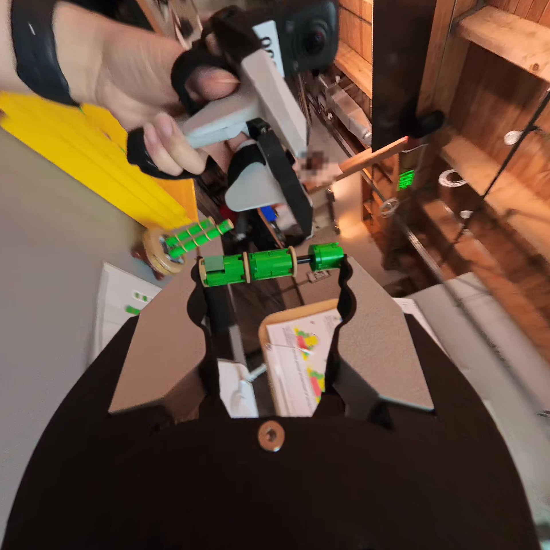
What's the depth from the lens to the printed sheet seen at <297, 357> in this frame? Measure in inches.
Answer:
19.0 in.
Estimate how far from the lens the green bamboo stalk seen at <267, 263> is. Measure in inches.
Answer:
4.9 in.
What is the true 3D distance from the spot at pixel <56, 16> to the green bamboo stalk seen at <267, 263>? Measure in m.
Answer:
0.209 m.
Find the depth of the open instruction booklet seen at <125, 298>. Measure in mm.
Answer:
370 mm.
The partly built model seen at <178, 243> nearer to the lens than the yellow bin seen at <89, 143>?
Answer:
No.
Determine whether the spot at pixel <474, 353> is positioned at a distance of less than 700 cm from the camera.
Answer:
Yes.
